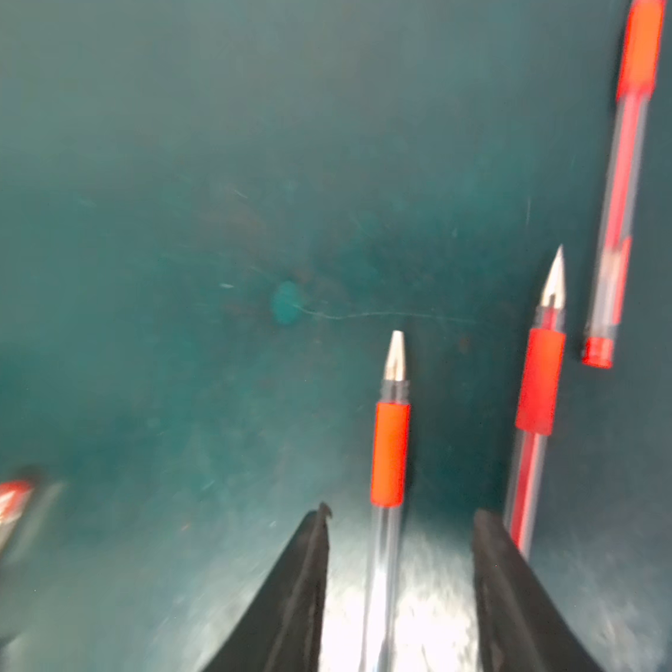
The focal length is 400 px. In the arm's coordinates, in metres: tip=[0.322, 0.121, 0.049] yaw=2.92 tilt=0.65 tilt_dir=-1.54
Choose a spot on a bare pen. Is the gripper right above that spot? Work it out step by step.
Bare pen: pixel (391, 449)
Going straight down, the gripper lands at: (416, 492)
Gap right in the picture ≈ -0.007 m
Gap up in the picture ≈ 0.015 m
Picture right, in the arm's axes = (cos(yaw), sin(yaw)) = (cos(2.92), sin(2.92)) = (-0.976, 0.220)
Picture up, in the arm's axes = (-sin(yaw), cos(yaw)) = (-0.220, -0.976)
Move = gap right × picture right + gap up × picture up = -0.007 × (-0.976, 0.220) + 0.015 × (-0.220, -0.976) = (0.004, -0.016) m
New position = tip + move = (0.322, 0.121) + (0.004, -0.016) = (0.326, 0.105) m
Length of the move = √(0.004² + (-0.016)²) = 0.016 m
Lined up (within 0.02 m)? 0.016 < 0.02, so yes
